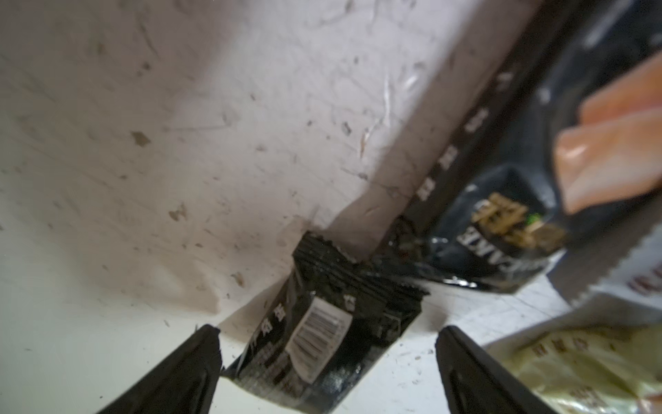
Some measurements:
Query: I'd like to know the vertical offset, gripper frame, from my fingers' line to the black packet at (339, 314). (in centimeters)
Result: 2.7 cm up.
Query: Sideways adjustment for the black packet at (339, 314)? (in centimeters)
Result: 0.3 cm right.
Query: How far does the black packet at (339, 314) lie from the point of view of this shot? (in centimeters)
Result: 7.3 cm.
